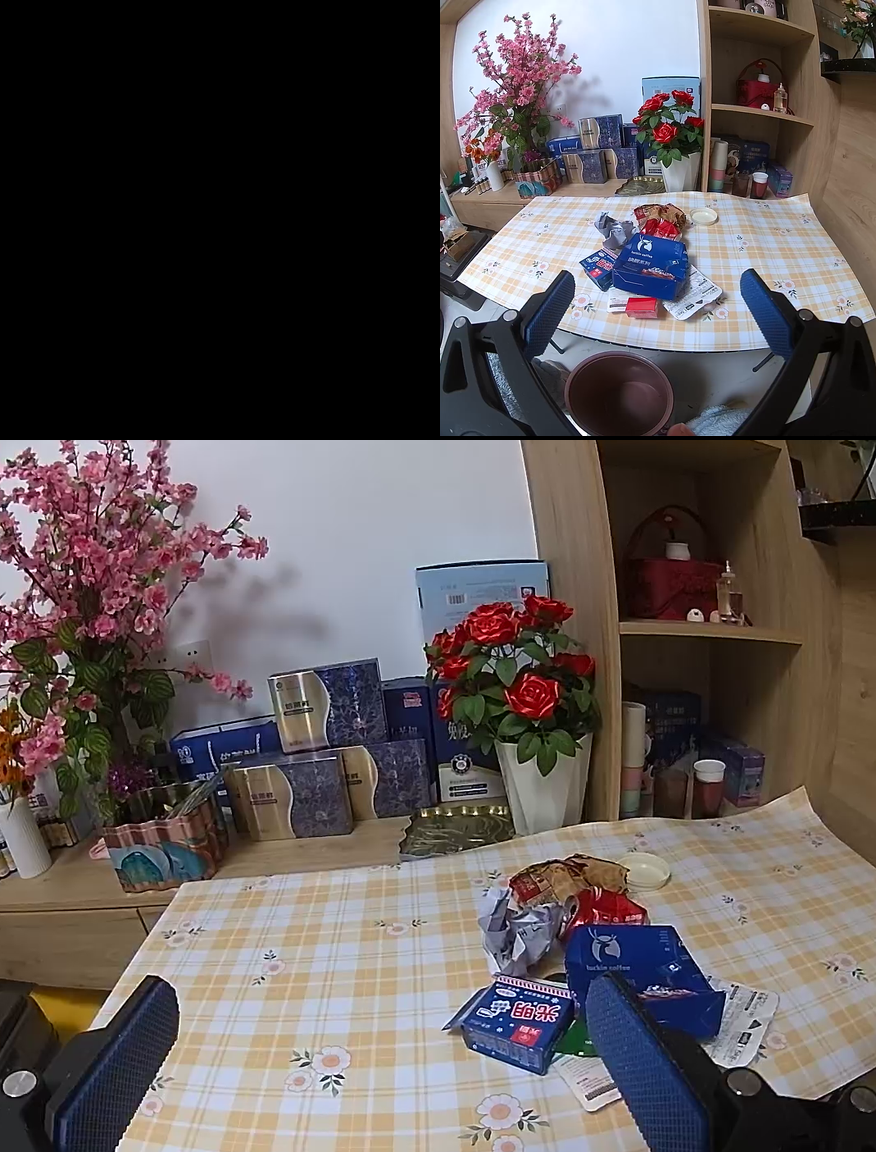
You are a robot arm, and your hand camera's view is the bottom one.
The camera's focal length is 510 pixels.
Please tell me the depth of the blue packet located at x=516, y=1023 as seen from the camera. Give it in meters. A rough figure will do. About 0.42 meters.
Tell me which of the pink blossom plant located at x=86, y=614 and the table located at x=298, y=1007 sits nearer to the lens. The table is closest.
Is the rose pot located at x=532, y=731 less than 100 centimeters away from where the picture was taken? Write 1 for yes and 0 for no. 1
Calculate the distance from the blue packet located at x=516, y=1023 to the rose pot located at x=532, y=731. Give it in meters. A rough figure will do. 0.47 meters
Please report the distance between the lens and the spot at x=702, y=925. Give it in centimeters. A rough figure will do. 59 centimeters.
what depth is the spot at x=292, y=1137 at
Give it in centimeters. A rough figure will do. I'd say 35 centimeters.
